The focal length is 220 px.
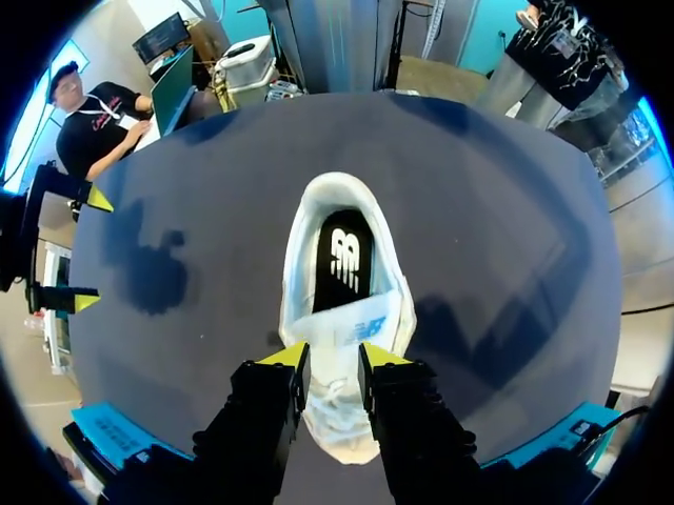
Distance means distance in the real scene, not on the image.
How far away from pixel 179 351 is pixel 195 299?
0.09m

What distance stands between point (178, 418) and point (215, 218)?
13.20 inches

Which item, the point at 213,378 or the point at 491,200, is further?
the point at 491,200

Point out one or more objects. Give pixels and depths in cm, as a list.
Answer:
- dark insole [339, 262]: 21.5 cm

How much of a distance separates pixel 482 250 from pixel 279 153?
1.035ft

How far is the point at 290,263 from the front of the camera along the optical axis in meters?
0.17

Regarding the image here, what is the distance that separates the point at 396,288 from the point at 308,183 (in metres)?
0.19

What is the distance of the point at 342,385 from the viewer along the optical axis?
13.3 centimetres

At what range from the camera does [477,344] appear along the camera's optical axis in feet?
0.73

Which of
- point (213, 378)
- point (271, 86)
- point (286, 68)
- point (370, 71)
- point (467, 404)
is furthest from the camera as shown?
point (271, 86)

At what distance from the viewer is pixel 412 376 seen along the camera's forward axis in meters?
0.08

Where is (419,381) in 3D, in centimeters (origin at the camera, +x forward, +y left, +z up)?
(7.5, -3.4, -5.0)

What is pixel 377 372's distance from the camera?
0.08m

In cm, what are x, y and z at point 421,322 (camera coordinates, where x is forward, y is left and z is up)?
(23.6, -9.9, -7.5)

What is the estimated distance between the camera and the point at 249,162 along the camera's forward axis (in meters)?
0.30

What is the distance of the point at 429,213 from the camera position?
26.1 centimetres

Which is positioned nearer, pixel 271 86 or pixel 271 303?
pixel 271 303

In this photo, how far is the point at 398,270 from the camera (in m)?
0.16
